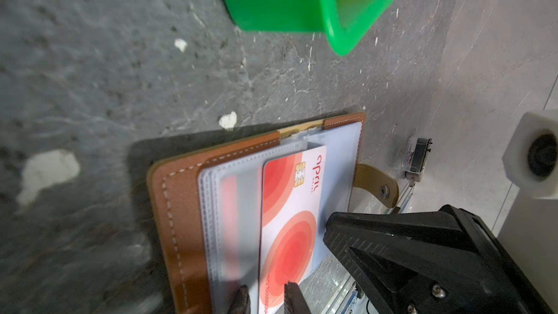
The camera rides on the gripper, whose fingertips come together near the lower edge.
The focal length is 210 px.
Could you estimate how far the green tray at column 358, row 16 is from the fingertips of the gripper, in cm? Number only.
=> 10.2
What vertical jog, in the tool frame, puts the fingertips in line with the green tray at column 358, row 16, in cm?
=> 9.9 up
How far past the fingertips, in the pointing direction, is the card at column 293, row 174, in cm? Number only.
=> 3.0
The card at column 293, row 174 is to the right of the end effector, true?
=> Yes.
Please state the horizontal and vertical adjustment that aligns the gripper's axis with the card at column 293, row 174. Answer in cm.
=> 1.3 right / 4.3 up
